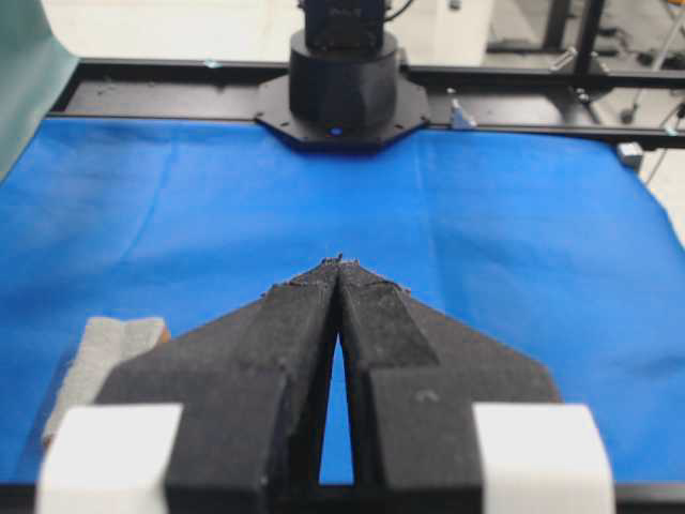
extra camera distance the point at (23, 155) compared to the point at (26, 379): 25 inches.
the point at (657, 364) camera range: 4 inches.
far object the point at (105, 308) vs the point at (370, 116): The point at (370, 116).
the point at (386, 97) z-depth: 30 inches.
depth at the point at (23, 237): 24 inches.
